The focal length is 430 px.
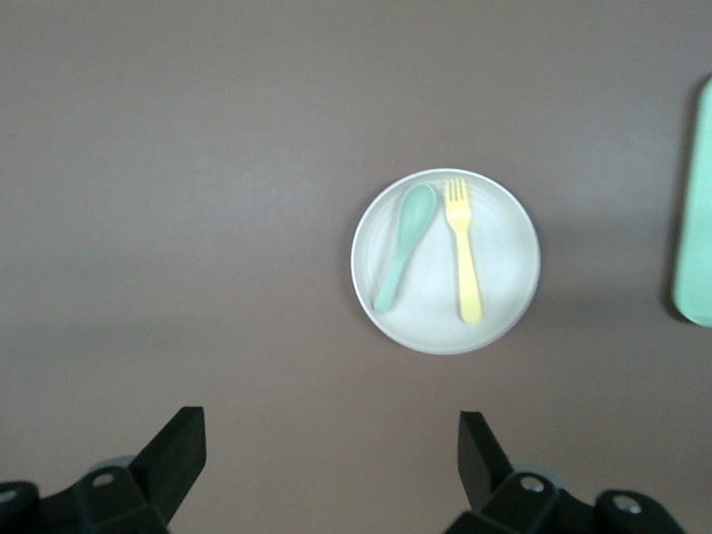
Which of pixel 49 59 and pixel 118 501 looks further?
pixel 49 59

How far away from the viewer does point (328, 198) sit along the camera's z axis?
49.0cm

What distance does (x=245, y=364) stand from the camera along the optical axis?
1.716 feet

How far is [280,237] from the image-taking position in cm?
50.0

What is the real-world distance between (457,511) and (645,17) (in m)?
0.586

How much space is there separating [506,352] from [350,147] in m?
0.293

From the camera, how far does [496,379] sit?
49.9 cm

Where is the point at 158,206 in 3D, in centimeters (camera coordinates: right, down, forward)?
(-23.8, -7.7, 50.8)

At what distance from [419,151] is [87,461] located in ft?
1.885

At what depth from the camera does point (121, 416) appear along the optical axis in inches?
21.51

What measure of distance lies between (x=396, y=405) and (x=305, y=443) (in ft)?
0.405

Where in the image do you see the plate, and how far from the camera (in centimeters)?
(445,261), 48.5 centimeters

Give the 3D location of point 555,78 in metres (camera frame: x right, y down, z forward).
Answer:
(0.208, -0.205, 0.454)

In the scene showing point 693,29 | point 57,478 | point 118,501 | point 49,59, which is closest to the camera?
point 118,501

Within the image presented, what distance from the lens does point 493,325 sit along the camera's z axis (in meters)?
0.481

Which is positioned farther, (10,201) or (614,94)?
(10,201)

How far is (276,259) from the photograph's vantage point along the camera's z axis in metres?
0.504

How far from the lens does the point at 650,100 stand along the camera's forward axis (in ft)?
1.471
